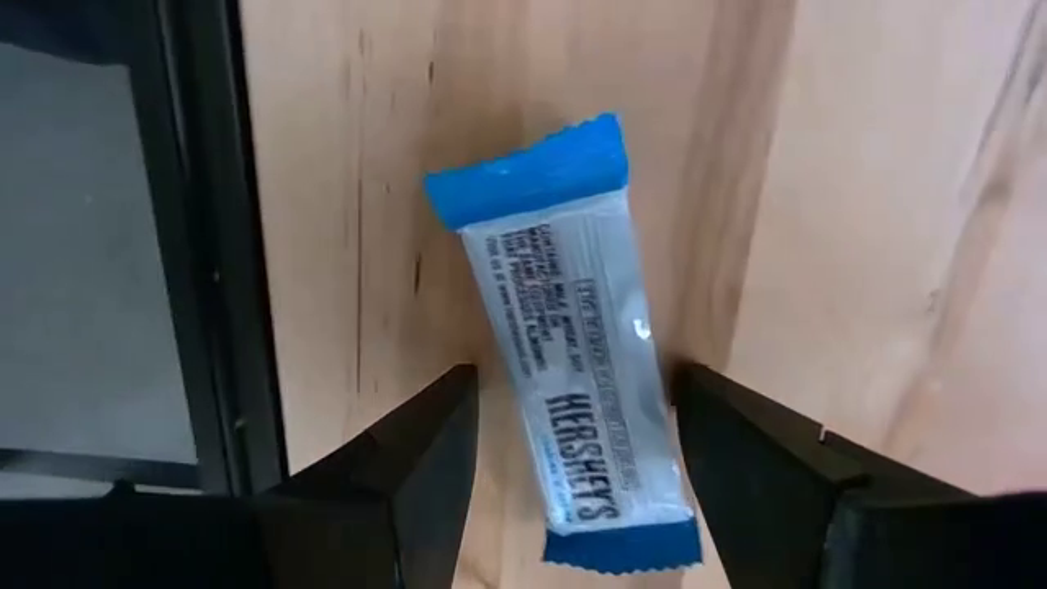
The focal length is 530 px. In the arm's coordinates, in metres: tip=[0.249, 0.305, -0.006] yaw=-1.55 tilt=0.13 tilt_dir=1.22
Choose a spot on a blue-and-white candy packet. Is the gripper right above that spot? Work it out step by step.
Blue-and-white candy packet: pixel (563, 360)
Where the gripper would land: (585, 384)
Offset right in the image ~ -0.004 m
Offset up in the image ~ 0.010 m
Image right, in the arm's axes = (cos(yaw), sin(yaw)) = (cos(-1.55), sin(-1.55)) = (0.021, -1.000)
Image up, in the arm's axes = (-sin(yaw), cos(yaw)) = (1.000, 0.021)
Move = offset right * image right + offset up * image up = -0.004 * (0.021, -1.000) + 0.010 * (1.000, 0.021) = (0.010, 0.004) m
Target = tip + move = (0.249, 0.305) + (0.010, 0.004) = (0.259, 0.309) m
Length of the move = sqrt(0.010**2 + 0.004**2) = 0.011 m
Lined up (within 0.02 m)? 0.011 < 0.02, so yes
